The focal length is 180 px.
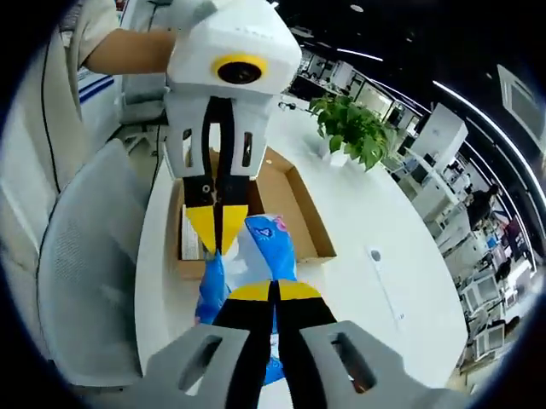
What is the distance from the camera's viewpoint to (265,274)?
0.138 metres

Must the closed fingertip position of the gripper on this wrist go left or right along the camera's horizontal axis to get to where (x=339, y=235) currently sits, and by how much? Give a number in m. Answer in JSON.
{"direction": "right", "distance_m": 0.168}

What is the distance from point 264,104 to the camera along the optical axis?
0.116 metres

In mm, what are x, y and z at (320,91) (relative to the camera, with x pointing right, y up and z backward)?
(762, 1809, -2488)

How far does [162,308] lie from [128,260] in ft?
0.417

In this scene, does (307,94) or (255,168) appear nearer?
(255,168)

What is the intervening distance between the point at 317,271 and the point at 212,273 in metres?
0.300

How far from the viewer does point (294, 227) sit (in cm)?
39.7

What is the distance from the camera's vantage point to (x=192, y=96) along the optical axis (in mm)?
91

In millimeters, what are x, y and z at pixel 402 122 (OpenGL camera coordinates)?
(4197, 2596, -4350)

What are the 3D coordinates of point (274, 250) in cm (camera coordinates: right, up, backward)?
(0.0, -4.4, -15.7)

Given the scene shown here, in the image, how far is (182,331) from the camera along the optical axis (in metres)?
0.207

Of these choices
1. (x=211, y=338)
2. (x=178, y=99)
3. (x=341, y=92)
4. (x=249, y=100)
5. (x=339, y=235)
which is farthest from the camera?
(x=341, y=92)

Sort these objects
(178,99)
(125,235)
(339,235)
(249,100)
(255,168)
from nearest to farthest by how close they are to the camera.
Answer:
(178,99), (249,100), (255,168), (125,235), (339,235)

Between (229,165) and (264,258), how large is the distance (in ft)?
0.269

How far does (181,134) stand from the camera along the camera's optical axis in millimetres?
99

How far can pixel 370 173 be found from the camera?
855 mm

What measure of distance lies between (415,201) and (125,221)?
3410mm

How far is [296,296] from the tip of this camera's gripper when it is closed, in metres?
0.046

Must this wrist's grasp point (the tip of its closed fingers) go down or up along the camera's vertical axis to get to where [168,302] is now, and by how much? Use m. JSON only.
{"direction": "down", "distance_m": 0.118}

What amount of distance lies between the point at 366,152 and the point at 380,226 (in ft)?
0.891

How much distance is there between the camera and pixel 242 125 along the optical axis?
11.8 centimetres

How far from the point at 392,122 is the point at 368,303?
6417 millimetres

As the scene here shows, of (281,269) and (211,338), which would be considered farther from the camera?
(281,269)

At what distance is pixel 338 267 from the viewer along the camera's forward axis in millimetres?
391

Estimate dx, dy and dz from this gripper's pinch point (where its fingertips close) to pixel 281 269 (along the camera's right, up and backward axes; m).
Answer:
(-0.004, -0.003, -0.017)

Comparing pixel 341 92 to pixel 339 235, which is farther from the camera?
pixel 341 92
